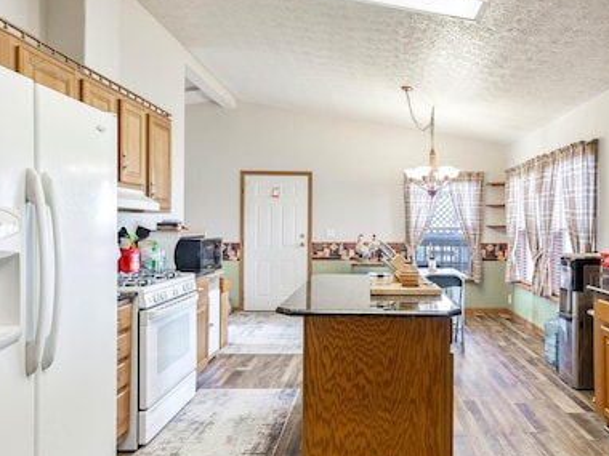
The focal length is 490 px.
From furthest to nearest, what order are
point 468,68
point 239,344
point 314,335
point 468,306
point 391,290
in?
point 468,306
point 239,344
point 468,68
point 391,290
point 314,335

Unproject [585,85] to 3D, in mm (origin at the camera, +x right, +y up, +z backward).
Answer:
(2361, 1200, -3819)

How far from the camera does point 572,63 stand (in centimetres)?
339

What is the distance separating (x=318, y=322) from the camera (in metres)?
2.27

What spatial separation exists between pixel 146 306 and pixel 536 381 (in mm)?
2971

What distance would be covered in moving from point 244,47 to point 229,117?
8.66ft

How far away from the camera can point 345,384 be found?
224 centimetres

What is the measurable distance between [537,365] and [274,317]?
3.57m

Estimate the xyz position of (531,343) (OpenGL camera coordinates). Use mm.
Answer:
(2424, -1234, -4938)

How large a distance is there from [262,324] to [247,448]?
3496mm

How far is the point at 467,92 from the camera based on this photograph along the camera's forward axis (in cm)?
454

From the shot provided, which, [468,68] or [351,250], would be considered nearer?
[468,68]

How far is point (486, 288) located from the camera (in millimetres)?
6650

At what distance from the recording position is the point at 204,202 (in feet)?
24.0

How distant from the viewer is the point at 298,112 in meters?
7.08

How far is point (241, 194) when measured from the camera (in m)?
7.20

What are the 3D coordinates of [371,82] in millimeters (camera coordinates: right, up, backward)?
(690, 1482, -4914)

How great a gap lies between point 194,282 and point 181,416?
95 cm

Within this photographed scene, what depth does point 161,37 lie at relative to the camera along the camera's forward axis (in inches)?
176

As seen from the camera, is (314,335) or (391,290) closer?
(314,335)

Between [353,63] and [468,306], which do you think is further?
[468,306]

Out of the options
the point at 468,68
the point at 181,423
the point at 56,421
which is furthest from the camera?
the point at 468,68

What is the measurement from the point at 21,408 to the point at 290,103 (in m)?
5.48
